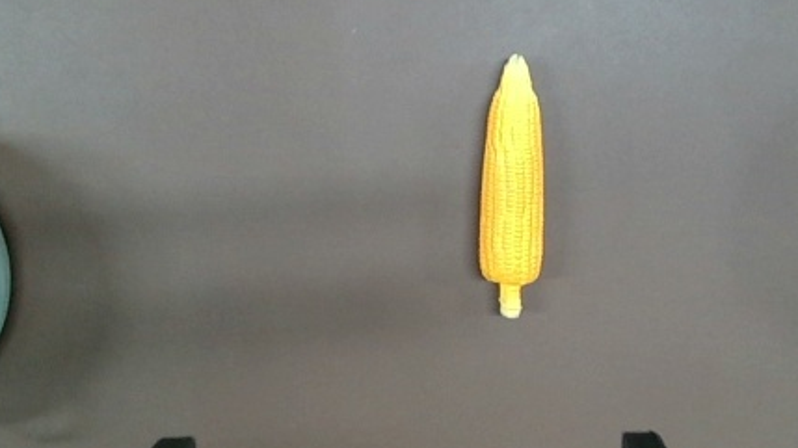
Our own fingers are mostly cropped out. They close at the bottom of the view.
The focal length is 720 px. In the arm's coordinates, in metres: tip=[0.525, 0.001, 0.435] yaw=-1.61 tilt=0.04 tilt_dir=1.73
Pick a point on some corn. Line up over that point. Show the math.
Corn: pixel (512, 179)
Spot straight below the gripper: (463, 188)
Gap right in the image: about 0.039 m
Gap up in the image: about 0.011 m
Image right, in the arm's axes = (cos(yaw), sin(yaw)) = (cos(-1.61), sin(-1.61)) = (-0.039, -0.999)
Image up, in the arm's axes = (-sin(yaw), cos(yaw)) = (0.999, -0.039)
Move = gap right * image right + gap up * image up = 0.039 * (-0.039, -0.999) + 0.011 * (0.999, -0.039) = (0.009, -0.039) m
Target = tip + move = (0.525, 0.001) + (0.009, -0.039) = (0.534, -0.038) m
Distance to move = sqrt(0.009^2 + (-0.039)^2) = 0.040 m
Lined up before the move (within 0.02 m)? 0.040 >= 0.02, so no
